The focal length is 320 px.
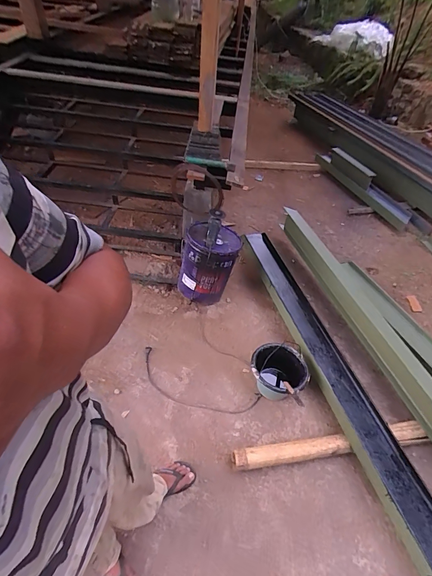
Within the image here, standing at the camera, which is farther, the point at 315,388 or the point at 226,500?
the point at 315,388

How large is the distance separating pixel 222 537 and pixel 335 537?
1.302ft

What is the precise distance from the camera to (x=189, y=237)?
157.9 cm

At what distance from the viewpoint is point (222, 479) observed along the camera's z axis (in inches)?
48.17

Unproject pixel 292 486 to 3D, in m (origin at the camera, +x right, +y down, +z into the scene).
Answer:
(0.290, 0.749, 1.219)

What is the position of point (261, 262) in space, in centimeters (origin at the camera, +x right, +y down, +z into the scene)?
(27.6, -15.6, 196.4)

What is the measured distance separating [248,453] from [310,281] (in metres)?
1.119

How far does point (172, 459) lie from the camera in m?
1.251

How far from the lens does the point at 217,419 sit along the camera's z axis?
1.382m

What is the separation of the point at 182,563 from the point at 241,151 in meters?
1.812

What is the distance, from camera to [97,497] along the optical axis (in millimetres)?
497

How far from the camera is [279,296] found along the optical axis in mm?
1739

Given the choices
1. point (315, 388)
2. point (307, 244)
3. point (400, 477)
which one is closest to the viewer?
point (400, 477)

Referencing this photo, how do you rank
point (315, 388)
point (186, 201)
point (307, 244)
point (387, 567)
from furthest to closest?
point (307, 244) → point (186, 201) → point (315, 388) → point (387, 567)

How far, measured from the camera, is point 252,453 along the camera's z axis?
122.6cm

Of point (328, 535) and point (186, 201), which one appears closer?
point (328, 535)

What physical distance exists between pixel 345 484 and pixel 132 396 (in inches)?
36.51

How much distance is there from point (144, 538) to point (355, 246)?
2.087 metres

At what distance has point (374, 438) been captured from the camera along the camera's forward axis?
49.87 inches

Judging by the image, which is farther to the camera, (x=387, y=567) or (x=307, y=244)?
(x=307, y=244)

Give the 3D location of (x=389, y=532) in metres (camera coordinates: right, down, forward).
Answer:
(0.611, 0.862, 1.140)

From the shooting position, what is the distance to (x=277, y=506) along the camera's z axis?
1172mm

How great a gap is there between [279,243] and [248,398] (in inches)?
45.08
